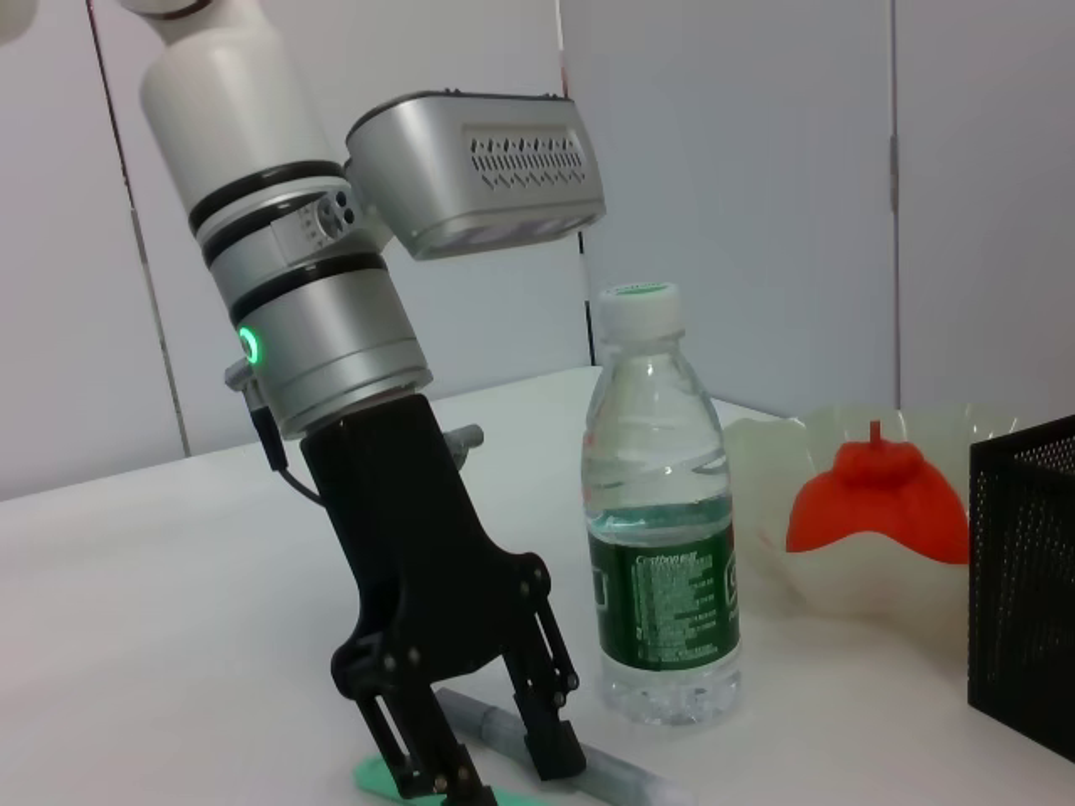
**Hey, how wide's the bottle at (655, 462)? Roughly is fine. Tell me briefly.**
To fit around the bottle at (655, 462), the fingers should spread 6 centimeters.

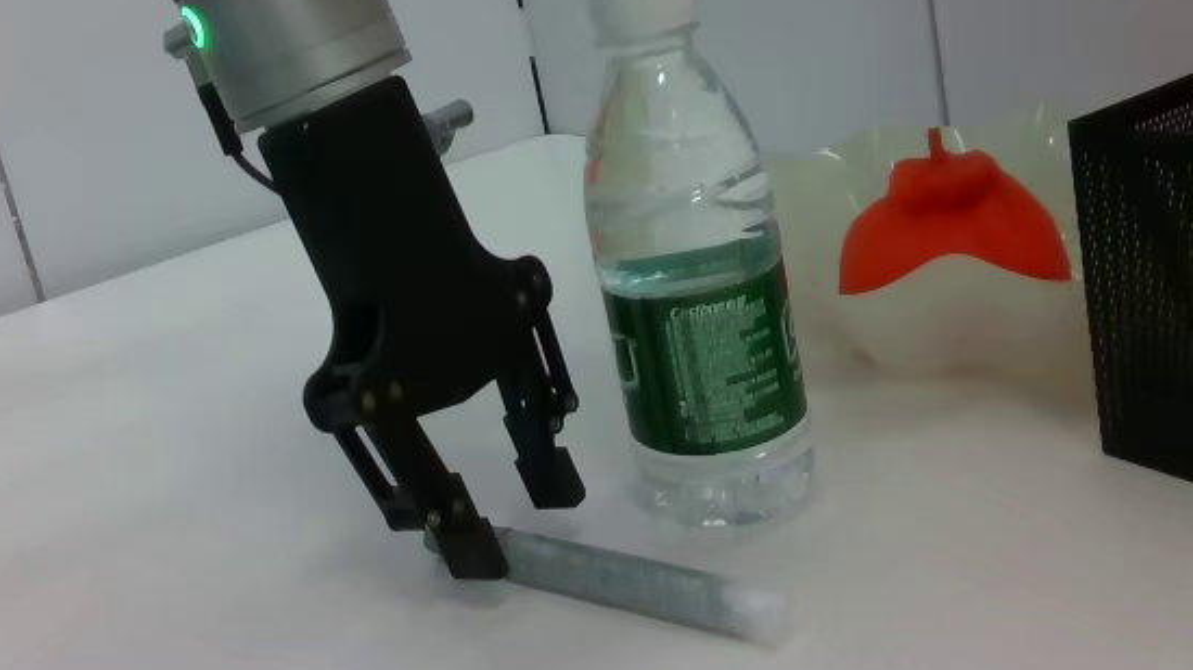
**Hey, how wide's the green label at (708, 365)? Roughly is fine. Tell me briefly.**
To fit around the green label at (708, 365), the fingers should spread 6 centimeters.

